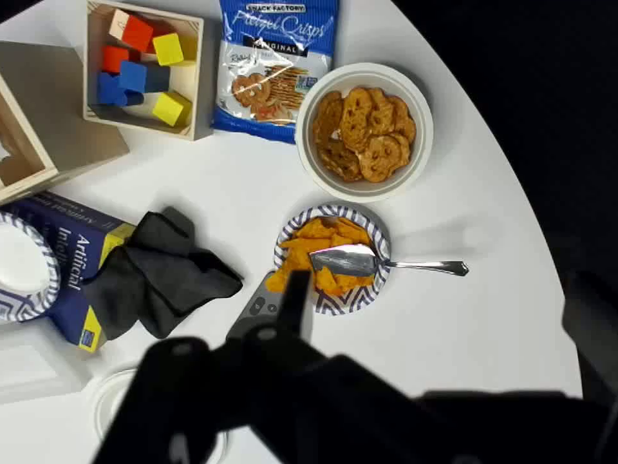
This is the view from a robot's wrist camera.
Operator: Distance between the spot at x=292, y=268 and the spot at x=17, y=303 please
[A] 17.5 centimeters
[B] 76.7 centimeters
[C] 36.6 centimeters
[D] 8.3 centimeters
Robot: C
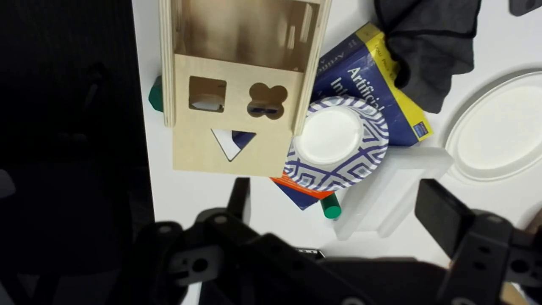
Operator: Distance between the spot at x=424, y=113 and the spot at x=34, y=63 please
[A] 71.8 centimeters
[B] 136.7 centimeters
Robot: B
